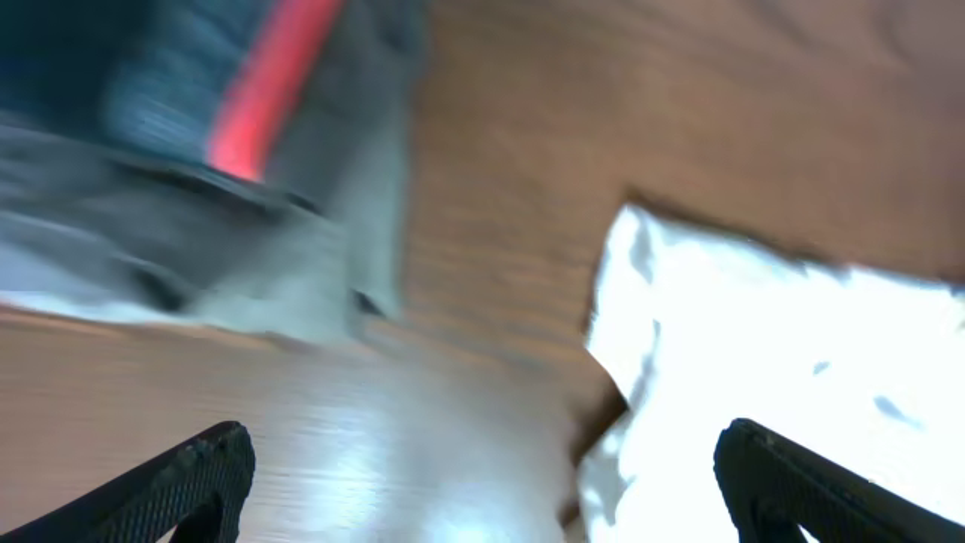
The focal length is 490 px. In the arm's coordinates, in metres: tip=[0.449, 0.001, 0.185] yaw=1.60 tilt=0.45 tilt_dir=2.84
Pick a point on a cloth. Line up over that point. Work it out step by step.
Cloth: pixel (805, 347)
Spot straight below the gripper: (432, 318)
Gap right in the picture ≈ 0.247 m
Gap up in the picture ≈ -0.022 m
Picture right, in the arm's axes = (cos(yaw), sin(yaw)) = (cos(1.60), sin(1.60)) = (-0.029, 1.000)
Picture up, in the arm's axes = (-sin(yaw), cos(yaw)) = (-1.000, -0.029)
Move = gap right × picture right + gap up × picture up = 0.247 × (-0.029, 1.000) + (-0.022) × (-1.000, -0.029) = (0.015, 0.248) m
Target = tip + move = (0.449, 0.001) + (0.015, 0.248) = (0.464, 0.249) m
Length of the move = √(0.015² + 0.248²) = 0.248 m
Lined up to begin with (within 0.02 m)? 0.248 ≥ 0.02, so no
